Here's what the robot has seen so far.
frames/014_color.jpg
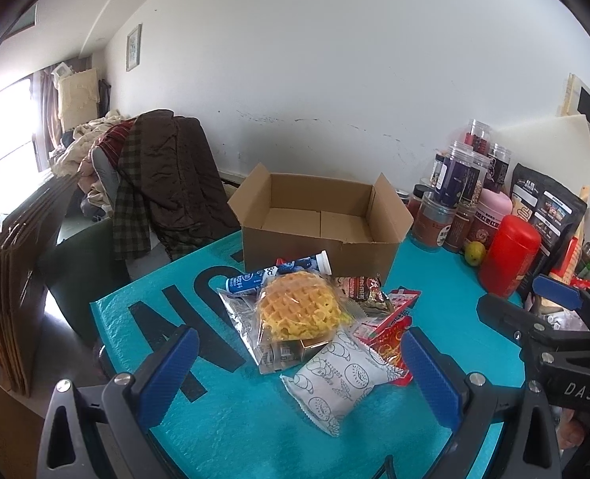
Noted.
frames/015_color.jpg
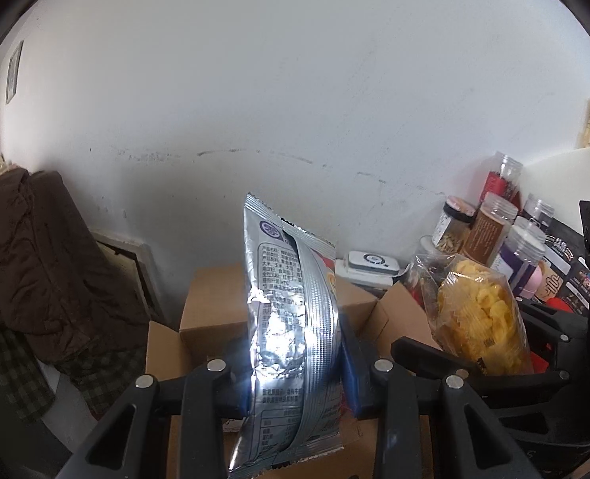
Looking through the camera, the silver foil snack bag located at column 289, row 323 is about 9 cm away.
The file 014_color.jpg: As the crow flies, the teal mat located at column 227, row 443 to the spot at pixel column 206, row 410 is 4 cm.
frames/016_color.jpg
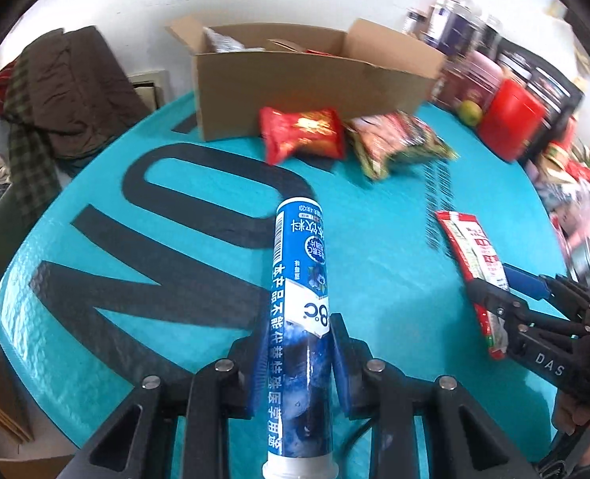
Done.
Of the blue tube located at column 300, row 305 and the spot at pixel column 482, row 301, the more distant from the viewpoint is the spot at pixel column 482, row 301.
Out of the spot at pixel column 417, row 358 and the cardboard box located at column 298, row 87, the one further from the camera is the cardboard box located at column 298, row 87.
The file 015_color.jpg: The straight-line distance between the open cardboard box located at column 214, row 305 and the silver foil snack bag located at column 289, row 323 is 21 cm.
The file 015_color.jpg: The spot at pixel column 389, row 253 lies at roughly 46 cm from the camera.
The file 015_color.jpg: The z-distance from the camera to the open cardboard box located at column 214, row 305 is 27 cm.
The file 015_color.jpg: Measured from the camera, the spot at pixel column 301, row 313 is 9 cm away.
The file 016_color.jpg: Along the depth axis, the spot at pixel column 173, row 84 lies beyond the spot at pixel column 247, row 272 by 50 cm.
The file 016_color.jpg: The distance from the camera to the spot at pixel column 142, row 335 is 11 cm.
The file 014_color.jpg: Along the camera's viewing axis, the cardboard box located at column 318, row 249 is 34 cm out.
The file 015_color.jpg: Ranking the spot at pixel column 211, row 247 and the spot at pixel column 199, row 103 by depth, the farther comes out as the spot at pixel column 211, row 247.
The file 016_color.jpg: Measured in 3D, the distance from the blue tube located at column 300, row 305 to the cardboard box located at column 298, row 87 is 17 cm.
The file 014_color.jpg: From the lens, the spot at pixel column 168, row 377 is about 7 cm away.
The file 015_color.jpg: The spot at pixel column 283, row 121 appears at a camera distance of 38 cm.
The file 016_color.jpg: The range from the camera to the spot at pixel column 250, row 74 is 16 cm.
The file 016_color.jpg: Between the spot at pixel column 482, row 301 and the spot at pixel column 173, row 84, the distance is 94 cm.
